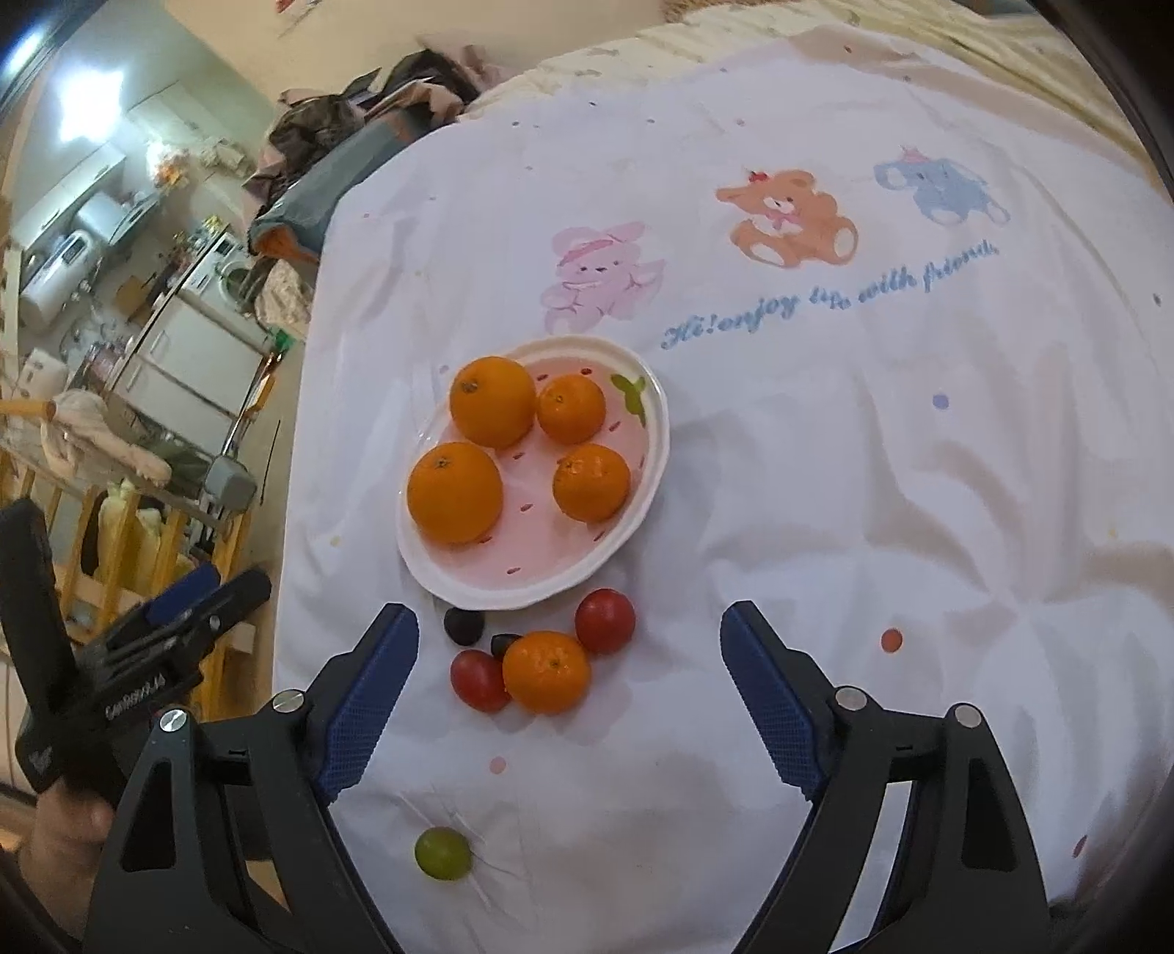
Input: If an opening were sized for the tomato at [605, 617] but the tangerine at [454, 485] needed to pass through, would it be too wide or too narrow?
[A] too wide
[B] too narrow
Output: B
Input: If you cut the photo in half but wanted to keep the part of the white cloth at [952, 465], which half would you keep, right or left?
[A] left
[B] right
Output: B
